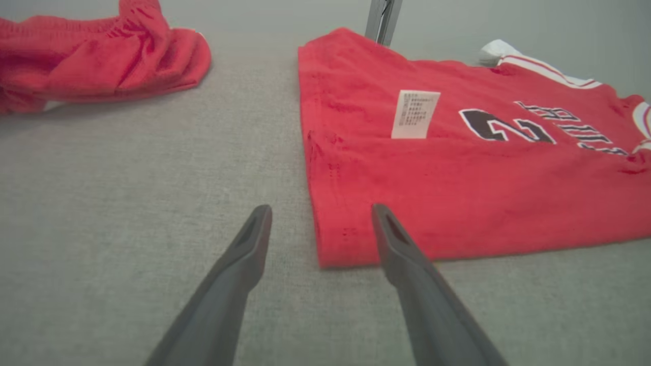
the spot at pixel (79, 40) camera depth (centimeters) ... 18
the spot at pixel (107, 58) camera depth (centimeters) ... 18
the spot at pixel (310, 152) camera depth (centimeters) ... 16
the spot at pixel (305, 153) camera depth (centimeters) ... 16
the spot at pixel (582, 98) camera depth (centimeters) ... 28
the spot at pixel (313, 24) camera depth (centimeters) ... 59
